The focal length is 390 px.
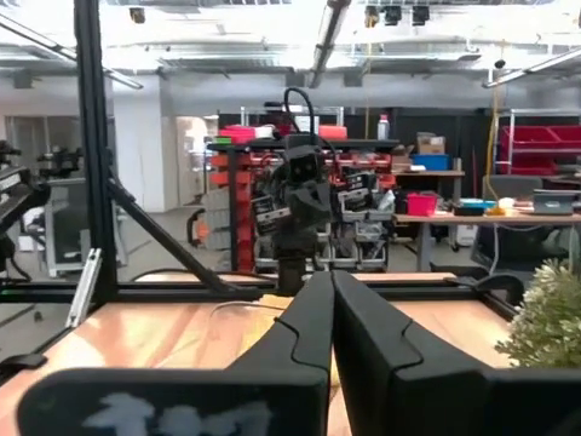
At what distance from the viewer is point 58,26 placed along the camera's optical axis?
13.139ft

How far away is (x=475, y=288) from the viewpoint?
748mm

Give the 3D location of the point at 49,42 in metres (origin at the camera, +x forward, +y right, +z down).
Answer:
(4.166, -2.588, -1.873)

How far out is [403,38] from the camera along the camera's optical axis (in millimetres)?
4302

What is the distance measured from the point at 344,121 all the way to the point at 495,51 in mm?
2104

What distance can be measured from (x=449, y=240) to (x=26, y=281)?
12.623ft

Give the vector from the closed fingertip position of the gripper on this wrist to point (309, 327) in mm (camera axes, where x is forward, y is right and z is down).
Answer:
(-39, -7, 1)

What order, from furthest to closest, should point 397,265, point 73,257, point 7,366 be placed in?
point 397,265
point 73,257
point 7,366

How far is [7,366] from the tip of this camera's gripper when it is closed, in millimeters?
578

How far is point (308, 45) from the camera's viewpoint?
15.073 ft

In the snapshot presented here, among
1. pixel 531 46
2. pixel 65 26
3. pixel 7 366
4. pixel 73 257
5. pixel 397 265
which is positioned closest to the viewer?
pixel 7 366

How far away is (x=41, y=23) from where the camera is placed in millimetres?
3937

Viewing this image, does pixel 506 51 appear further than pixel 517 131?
Yes

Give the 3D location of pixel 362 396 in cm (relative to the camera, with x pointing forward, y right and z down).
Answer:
(7.3, 1.4, 3.4)

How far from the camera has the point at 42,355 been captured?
20.90 inches

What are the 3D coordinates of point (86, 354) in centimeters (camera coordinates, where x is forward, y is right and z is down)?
(54.5, -28.6, 19.1)

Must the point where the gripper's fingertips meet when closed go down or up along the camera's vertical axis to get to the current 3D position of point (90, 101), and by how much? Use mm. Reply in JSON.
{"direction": "up", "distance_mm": 226}

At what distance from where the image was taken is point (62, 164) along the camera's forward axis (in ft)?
12.119

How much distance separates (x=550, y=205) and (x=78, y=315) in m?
2.547

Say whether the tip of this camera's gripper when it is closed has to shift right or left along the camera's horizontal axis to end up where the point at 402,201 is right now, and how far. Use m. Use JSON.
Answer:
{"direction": "right", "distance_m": 0.683}

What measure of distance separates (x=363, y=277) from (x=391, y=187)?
1540 millimetres

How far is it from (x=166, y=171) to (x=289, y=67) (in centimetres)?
200.2

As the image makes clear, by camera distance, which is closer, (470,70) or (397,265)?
(397,265)

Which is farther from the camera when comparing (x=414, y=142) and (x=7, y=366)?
(x=414, y=142)

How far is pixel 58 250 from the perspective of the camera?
8.796 feet

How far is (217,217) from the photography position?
279.2 centimetres

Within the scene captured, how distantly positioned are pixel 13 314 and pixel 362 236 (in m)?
2.547
